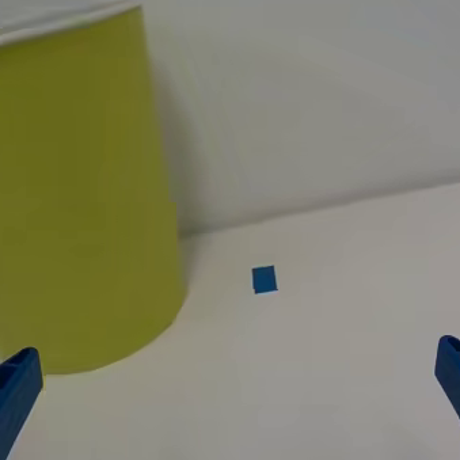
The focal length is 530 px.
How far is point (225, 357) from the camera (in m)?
0.364
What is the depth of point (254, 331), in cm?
38.4
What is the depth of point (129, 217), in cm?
35.4
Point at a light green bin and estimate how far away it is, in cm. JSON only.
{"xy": [44, 189], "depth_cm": 31.1}
